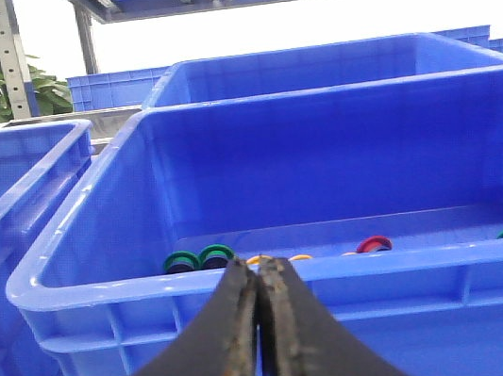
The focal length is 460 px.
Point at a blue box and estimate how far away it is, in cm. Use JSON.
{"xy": [381, 58], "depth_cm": 80.1}
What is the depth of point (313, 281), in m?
0.210
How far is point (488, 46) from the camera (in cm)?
152.8
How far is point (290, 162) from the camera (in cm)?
51.9
